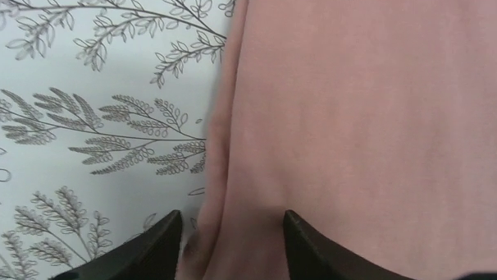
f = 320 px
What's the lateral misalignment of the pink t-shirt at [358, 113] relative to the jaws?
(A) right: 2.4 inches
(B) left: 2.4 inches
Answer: (A) right: 2.4 inches
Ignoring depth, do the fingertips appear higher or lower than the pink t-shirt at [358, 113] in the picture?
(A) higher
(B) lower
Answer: (B) lower
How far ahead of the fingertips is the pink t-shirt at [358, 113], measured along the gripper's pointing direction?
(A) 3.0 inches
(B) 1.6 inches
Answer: (B) 1.6 inches
